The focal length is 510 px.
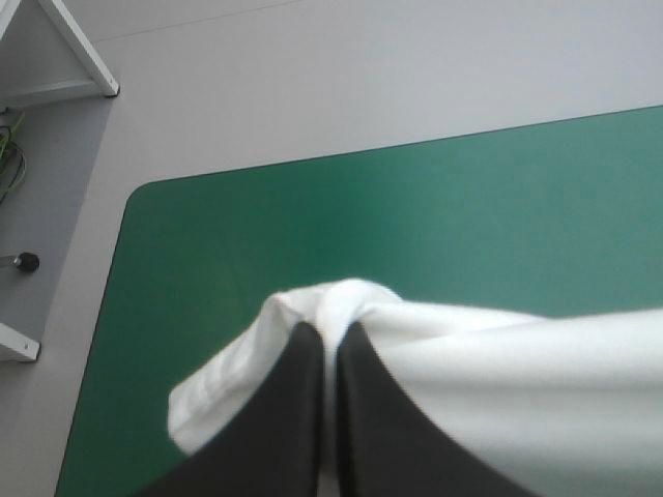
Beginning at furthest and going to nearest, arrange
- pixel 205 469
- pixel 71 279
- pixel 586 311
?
pixel 71 279, pixel 586 311, pixel 205 469

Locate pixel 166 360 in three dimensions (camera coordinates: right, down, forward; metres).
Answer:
(-0.166, 0.142, 0.531)

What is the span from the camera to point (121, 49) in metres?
2.258

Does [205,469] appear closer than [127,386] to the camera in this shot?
Yes

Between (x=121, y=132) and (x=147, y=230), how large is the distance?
1484 mm

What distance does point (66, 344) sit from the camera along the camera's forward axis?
1.542m

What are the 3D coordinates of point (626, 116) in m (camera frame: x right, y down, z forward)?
(0.337, -0.120, 0.584)

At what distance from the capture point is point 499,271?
51.1cm

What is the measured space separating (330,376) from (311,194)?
0.516 meters

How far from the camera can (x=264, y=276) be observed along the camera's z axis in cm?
56.7

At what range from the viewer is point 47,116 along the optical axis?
2188 millimetres

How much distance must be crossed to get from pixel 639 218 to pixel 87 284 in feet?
5.130

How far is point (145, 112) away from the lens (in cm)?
199.5

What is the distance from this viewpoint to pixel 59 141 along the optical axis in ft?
6.841

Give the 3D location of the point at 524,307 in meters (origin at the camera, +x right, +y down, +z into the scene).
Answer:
(0.186, 0.079, 0.486)

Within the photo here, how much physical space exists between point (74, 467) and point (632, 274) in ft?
1.813

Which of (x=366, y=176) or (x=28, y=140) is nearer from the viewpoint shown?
(x=366, y=176)

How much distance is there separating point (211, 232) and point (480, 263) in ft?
1.022

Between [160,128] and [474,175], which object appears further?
[160,128]

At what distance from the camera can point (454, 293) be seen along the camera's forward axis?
1.666 feet

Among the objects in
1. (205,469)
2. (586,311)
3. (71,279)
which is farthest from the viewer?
(71,279)

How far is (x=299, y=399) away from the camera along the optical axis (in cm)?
8.3

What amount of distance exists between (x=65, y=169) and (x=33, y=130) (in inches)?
12.83
